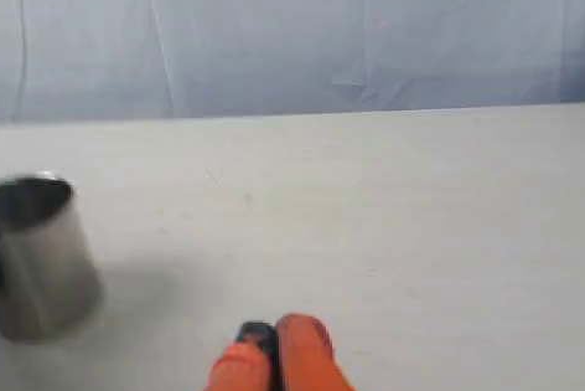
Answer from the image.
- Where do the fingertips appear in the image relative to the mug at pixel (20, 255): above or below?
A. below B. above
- A. below
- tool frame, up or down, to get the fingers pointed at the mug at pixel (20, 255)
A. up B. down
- B. down
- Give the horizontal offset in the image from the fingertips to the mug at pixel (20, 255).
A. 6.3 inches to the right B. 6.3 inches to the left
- B. 6.3 inches to the left
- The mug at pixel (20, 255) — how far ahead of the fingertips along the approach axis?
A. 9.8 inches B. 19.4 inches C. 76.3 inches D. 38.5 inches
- A. 9.8 inches
